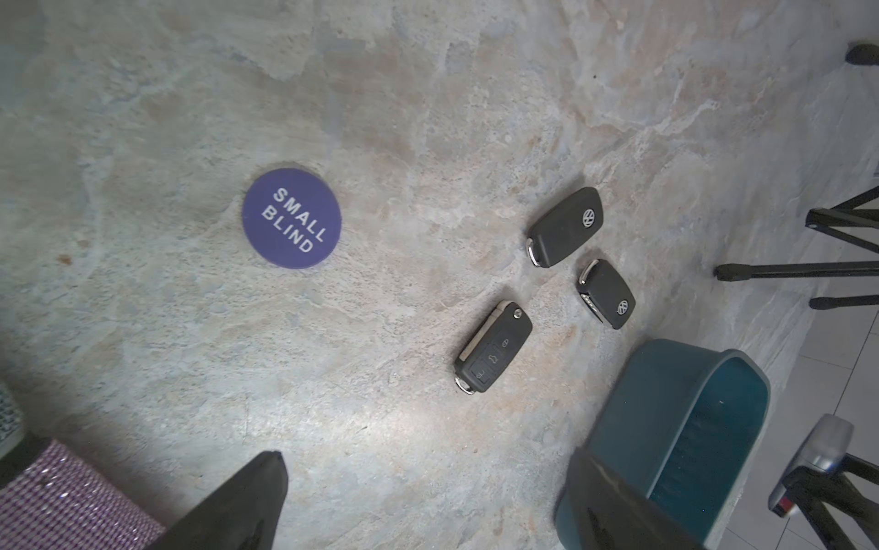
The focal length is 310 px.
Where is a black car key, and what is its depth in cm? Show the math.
Location: (490, 352)
Endpoints: (461, 389), (522, 310)
Size in pixels = sqrt((522 - 461)**2 + (389 - 310)**2) = 100 px
True size ~ 6.7 cm
Distance from the camera = focal length * true size / size in pixels = 310 * 6.7 / 100 = 20.8 cm
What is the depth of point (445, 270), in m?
0.20
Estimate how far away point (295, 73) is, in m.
0.15
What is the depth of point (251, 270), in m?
0.16
